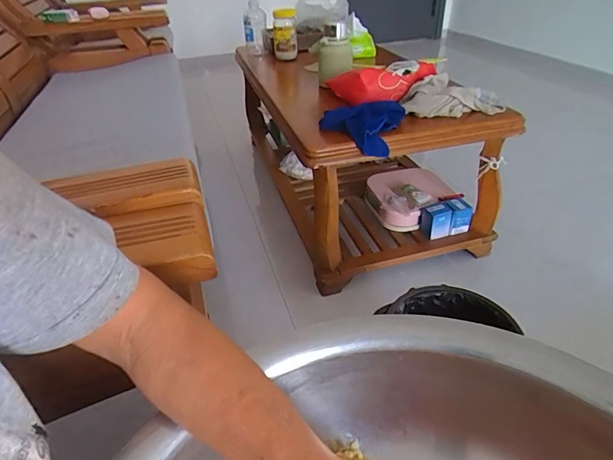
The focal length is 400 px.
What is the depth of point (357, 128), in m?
0.91
